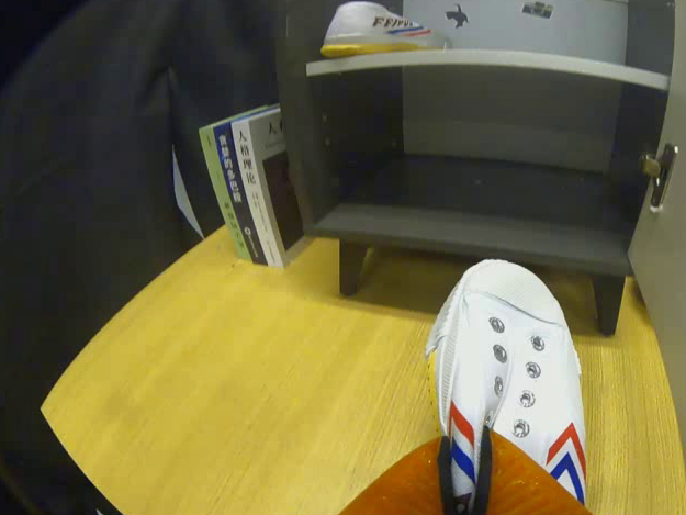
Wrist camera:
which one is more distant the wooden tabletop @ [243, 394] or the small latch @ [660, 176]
The wooden tabletop

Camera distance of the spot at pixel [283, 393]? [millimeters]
317 mm

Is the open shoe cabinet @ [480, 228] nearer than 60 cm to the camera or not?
Yes

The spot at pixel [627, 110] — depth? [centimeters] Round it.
32 cm

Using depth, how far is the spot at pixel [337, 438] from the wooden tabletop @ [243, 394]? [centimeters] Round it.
11 cm

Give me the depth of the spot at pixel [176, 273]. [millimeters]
552 mm

